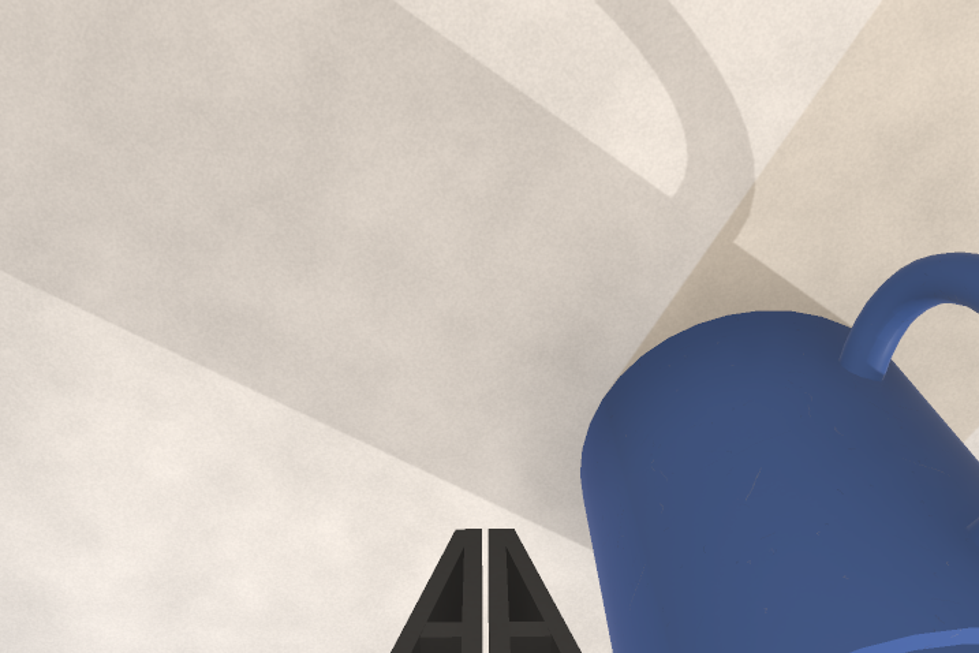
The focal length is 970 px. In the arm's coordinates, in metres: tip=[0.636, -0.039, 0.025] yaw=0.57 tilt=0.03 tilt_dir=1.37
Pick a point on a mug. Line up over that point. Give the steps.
Mug: pixel (829, 487)
Going straight down, the gripper lands at: (473, 247)
Offset right in the picture ≈ 0.061 m
Offset up in the picture ≈ -0.018 m
Picture right, in the arm's axes = (cos(yaw), sin(yaw)) = (cos(0.57), sin(0.57)) = (0.842, 0.540)
Picture up, in the arm's axes = (-sin(yaw), cos(yaw)) = (-0.540, 0.842)
Move = offset right · picture right + offset up · picture up = 0.061 · (0.842, 0.540) + (-0.018) · (-0.540, 0.842) = (0.061, 0.018) m
New position = tip + move = (0.636, -0.039) + (0.061, 0.018) = (0.697, -0.021) m
Distance to move = √(0.061² + 0.018²) = 0.064 m
Lined up before moving (within 0.02 m)? 0.064 ≥ 0.02, so no
